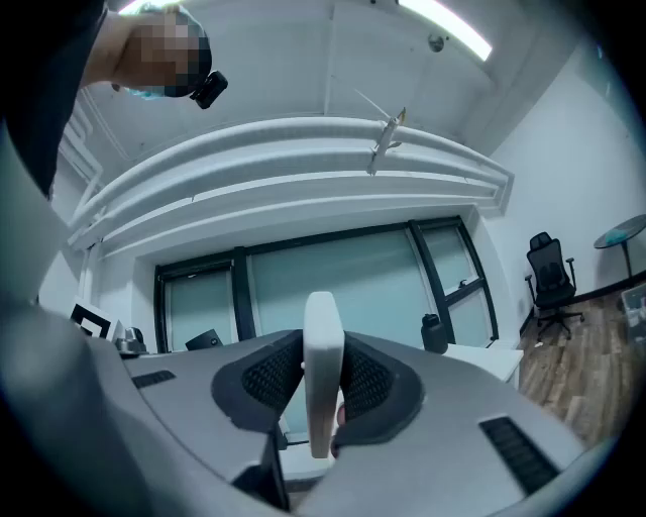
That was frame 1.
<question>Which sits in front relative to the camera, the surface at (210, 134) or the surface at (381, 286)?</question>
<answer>The surface at (210, 134).</answer>
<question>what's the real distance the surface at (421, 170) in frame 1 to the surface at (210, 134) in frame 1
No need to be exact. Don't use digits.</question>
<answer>Fifty-seven inches.</answer>
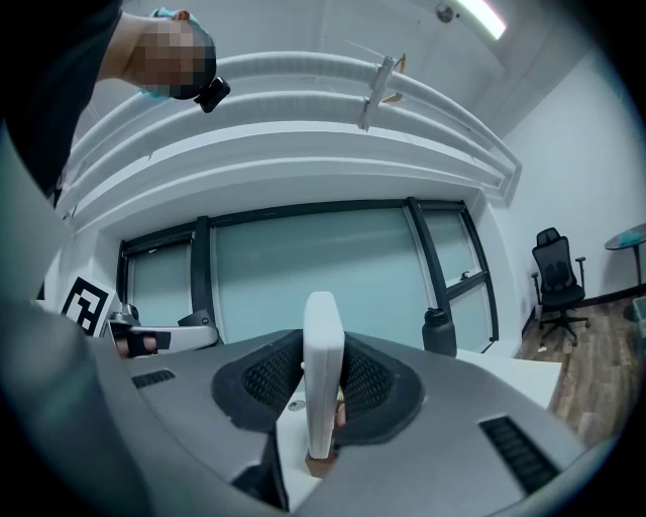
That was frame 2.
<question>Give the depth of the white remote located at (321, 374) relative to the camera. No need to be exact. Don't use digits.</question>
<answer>Three inches.</answer>
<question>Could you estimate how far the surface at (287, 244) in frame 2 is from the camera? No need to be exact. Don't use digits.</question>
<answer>Forty inches.</answer>
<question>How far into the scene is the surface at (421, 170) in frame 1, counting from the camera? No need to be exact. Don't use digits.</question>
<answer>Forty inches.</answer>
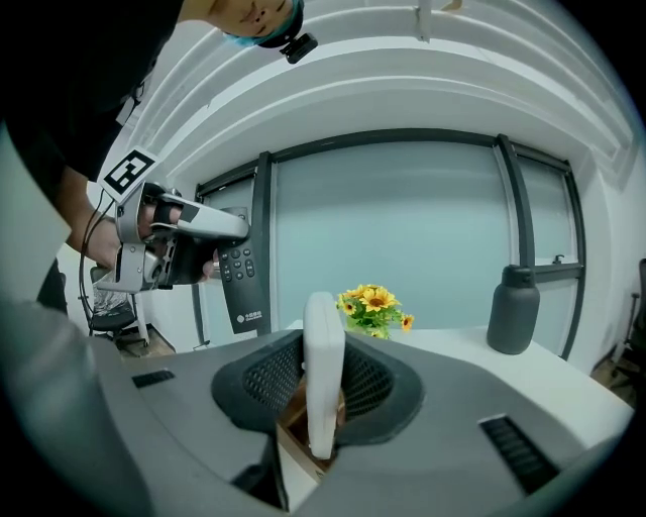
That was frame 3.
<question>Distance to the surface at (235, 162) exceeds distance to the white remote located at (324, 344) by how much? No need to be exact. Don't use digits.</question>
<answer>Thirty-eight inches.</answer>
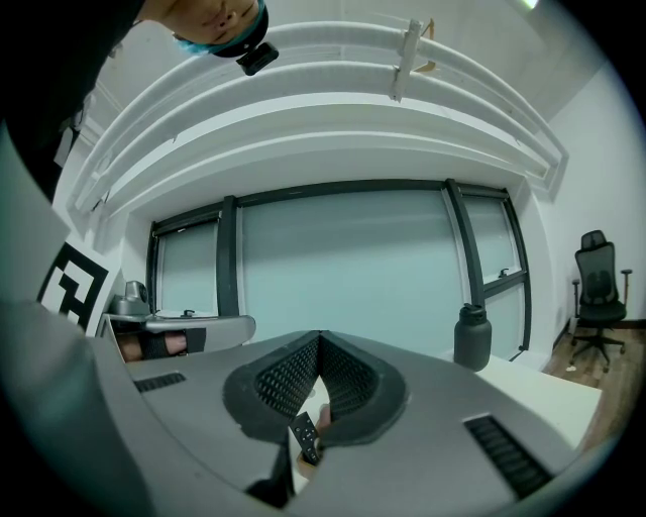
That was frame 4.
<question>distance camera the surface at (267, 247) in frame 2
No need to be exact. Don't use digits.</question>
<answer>Forty inches.</answer>
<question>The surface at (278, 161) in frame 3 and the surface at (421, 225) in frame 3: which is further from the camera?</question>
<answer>The surface at (278, 161) in frame 3.</answer>
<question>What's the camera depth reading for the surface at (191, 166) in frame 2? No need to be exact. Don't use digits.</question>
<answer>Twenty-eight inches.</answer>
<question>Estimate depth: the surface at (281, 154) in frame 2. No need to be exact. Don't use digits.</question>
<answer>Thirty-two inches.</answer>
